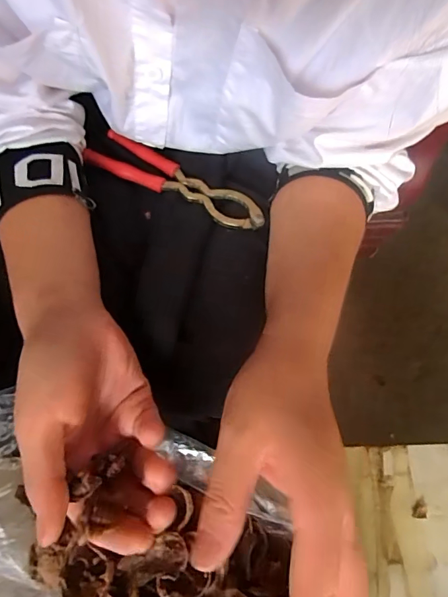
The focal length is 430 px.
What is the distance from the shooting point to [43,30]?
0.233 m

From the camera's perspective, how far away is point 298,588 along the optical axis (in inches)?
7.69

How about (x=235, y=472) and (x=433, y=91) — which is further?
(x=433, y=91)

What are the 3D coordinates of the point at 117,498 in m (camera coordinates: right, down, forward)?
(-0.056, 0.104, 0.234)

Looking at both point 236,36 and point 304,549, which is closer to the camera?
point 304,549

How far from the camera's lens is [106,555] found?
0.265 metres

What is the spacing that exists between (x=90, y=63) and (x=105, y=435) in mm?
231

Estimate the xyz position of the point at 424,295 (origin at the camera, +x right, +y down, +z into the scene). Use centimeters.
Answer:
(40.8, -0.8, 91.5)

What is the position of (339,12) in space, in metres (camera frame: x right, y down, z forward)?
(0.064, -0.158, 0.230)

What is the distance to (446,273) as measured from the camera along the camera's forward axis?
38.42 inches

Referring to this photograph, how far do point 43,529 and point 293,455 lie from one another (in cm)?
12.4

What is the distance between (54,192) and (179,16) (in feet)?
0.491

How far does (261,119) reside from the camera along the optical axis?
30.6cm

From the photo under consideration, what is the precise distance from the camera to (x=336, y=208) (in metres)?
0.316

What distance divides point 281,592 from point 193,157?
32.9 cm

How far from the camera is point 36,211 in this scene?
0.975ft

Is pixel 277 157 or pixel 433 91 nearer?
pixel 433 91

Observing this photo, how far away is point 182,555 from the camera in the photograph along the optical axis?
270mm

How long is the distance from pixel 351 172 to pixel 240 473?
24.3cm

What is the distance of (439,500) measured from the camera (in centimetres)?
34.9

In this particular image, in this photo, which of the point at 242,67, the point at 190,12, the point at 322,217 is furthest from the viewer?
the point at 322,217

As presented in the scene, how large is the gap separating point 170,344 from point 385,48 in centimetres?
22.4

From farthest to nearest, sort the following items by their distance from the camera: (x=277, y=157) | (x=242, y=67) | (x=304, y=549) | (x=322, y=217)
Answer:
(x=277, y=157) > (x=322, y=217) > (x=242, y=67) > (x=304, y=549)
